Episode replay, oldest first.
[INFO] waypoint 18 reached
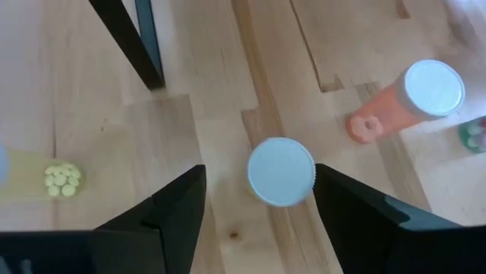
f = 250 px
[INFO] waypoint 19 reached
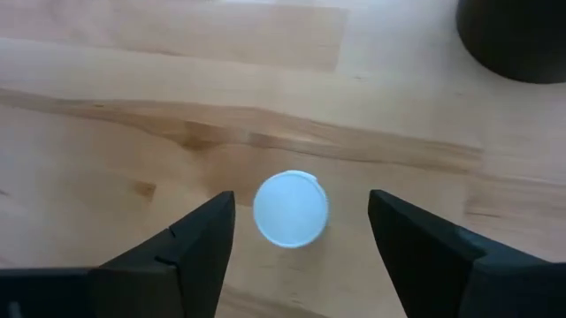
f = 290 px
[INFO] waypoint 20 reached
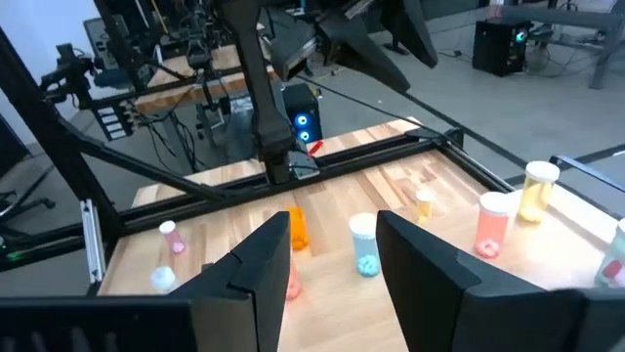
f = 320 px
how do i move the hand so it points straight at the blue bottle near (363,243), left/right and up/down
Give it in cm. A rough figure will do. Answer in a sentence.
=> You'd go 4 cm right and 10 cm down.
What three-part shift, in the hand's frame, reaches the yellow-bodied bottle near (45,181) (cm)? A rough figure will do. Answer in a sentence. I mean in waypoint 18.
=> Head 13 cm left, 2 cm down and 3 cm forward.
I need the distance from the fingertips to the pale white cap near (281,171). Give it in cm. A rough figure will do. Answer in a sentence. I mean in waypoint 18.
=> I'd put it at 2 cm.
